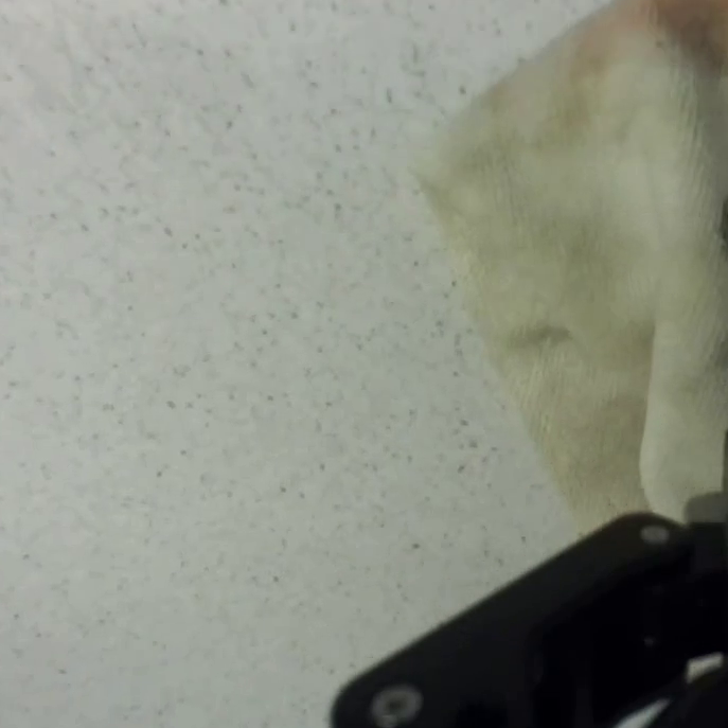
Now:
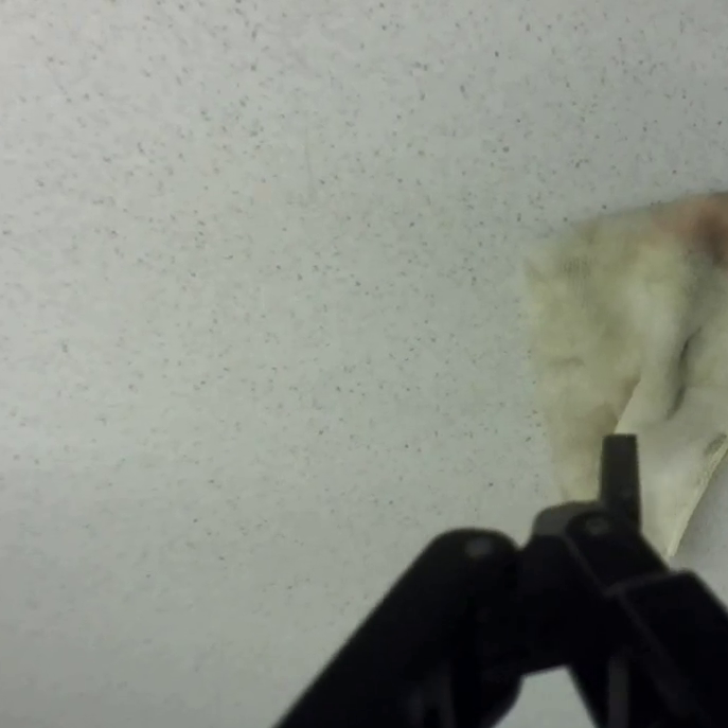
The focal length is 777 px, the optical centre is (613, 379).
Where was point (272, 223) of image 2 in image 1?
[34, 145]
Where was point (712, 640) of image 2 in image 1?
on the gripper
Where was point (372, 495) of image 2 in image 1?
[249, 568]
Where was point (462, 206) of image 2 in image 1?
[300, 84]
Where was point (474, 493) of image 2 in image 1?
[393, 559]
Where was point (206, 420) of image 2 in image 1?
[4, 463]
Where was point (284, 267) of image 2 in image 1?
[64, 216]
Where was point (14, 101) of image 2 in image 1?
out of view
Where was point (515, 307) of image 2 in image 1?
[407, 250]
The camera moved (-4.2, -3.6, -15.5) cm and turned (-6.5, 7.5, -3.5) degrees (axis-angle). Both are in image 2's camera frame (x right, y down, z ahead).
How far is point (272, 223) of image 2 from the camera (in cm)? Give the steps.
Match in image 1: (34, 145)
Lens distortion: small
With the camera's turn undone = (34, 145) rotated by (6.5, -7.5, 3.5) degrees = (-156, -36)
Parallax in x = -156 - 272 = -428 px
Pixels from centre = -156 - 613 = -769 px
Depth = (focal length × move right - pixels from centre × move ahead) / parallax = (777 × (-4.2) - (-769) × (-15.5)) / (-428) = (-3263.4 - 11919.5) / (-428) = -15182.9 / (-428) = 35.5 cm
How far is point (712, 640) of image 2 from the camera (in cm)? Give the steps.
Match in image 1: it moves with the camera, so can't triangulate
Depth by eye ≈ 9.1 cm
